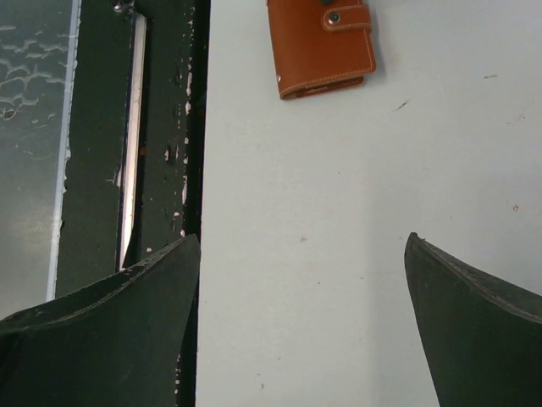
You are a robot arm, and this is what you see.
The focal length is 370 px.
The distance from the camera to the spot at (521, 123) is 260 mm.
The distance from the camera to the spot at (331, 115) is 299 mm.
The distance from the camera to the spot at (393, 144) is 283 mm.
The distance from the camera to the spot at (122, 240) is 327 mm.
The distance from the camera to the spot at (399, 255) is 271 mm.
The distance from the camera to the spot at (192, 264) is 143 mm.
